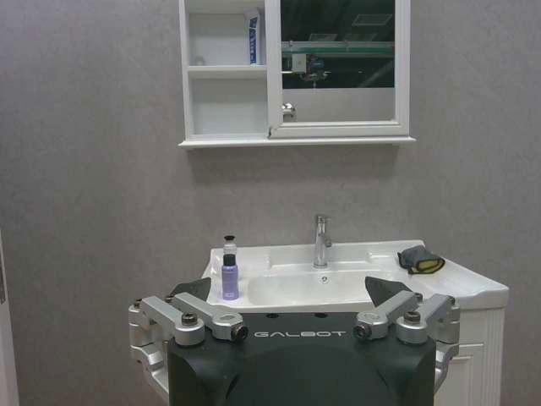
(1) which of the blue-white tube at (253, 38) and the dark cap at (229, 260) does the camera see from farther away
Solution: It's the blue-white tube.
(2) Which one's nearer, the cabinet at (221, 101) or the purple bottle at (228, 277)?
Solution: It's the purple bottle.
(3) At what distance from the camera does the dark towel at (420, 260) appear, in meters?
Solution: 1.085 m, roughly.
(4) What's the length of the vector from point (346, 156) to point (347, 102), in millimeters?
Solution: The distance is about 195 mm.
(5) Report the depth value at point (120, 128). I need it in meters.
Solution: About 1.164 m.
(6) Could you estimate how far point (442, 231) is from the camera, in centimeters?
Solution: Depth: 127.7 cm.
